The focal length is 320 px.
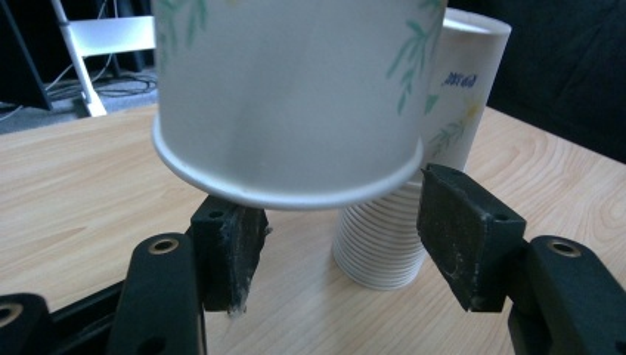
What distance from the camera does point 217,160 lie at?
3.35 inches

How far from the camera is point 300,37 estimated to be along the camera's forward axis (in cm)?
6.9

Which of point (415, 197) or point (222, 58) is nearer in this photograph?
point (222, 58)

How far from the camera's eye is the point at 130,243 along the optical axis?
9.96 inches

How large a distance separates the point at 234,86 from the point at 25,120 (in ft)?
6.28

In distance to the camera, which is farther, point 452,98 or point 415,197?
point 415,197

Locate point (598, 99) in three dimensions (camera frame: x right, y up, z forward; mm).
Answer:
(917, 251, 1023)

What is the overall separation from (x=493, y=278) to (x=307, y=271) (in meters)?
0.18

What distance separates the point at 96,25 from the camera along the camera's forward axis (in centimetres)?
142.6

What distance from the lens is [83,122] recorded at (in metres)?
0.39

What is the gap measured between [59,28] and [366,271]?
187.6 cm

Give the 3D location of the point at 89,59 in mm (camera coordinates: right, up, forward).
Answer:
(-1190, 628, 1689)

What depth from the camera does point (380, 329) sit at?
21.5 centimetres

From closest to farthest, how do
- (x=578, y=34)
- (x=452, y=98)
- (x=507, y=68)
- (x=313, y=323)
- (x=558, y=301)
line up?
1. (x=558, y=301)
2. (x=452, y=98)
3. (x=313, y=323)
4. (x=578, y=34)
5. (x=507, y=68)

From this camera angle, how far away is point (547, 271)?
61 millimetres

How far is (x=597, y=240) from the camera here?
0.30 metres

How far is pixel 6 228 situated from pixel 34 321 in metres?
0.29

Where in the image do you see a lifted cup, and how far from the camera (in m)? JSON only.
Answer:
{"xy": [291, 96], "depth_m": 0.075}
